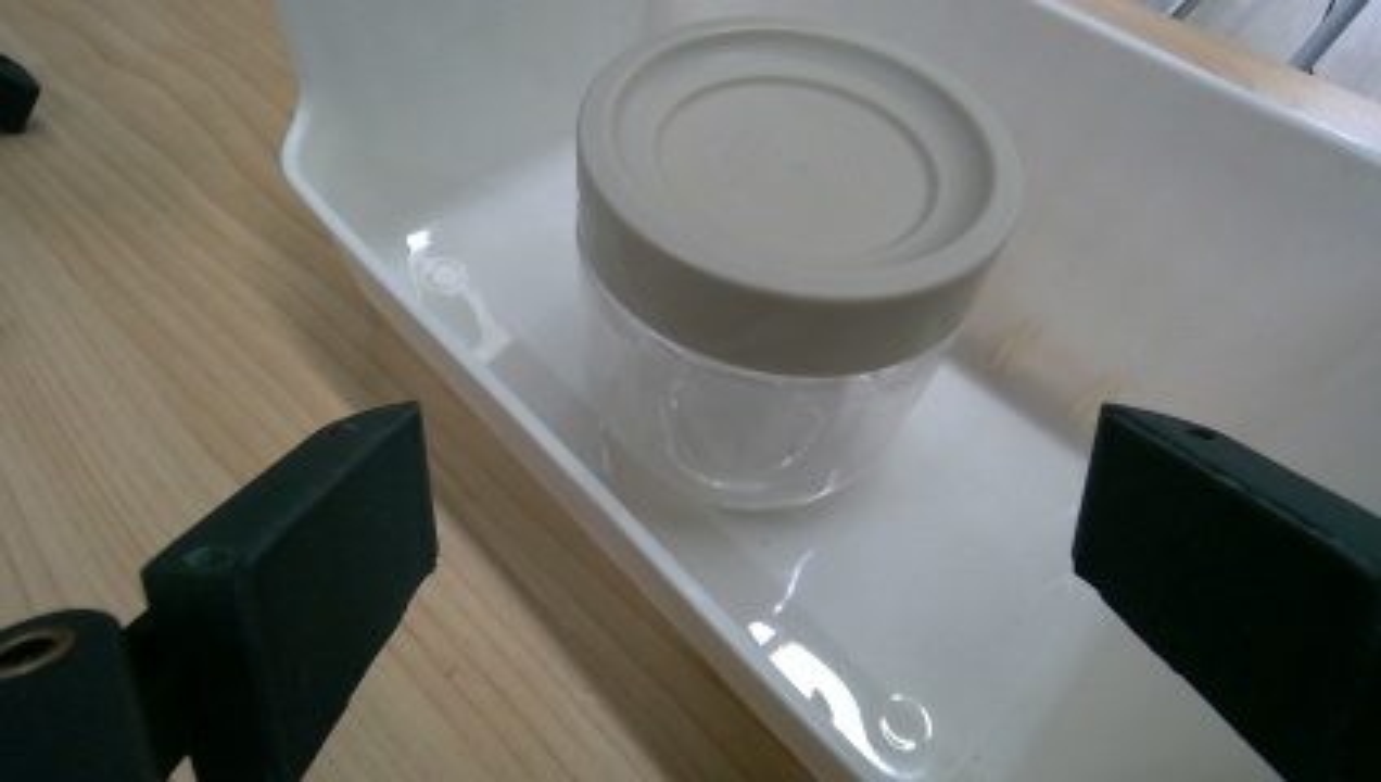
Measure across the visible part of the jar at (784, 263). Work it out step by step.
Actual span ≈ 6.7 cm
Edges: (581, 263), (988, 263)
Span in pixels = 988 - 581 = 407 px
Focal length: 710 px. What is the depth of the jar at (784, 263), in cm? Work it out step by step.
Distance = focal length · actual span / span in pixels = 710 · 6.7 / 407 = 11.7 cm
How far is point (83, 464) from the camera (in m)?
0.18
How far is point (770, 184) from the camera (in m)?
0.13
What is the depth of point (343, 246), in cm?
16.2
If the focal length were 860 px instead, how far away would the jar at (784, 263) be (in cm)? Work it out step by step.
Distance = focal length · actual span / span in pixels = 860 · 6.7 / 407 = 14.2 cm
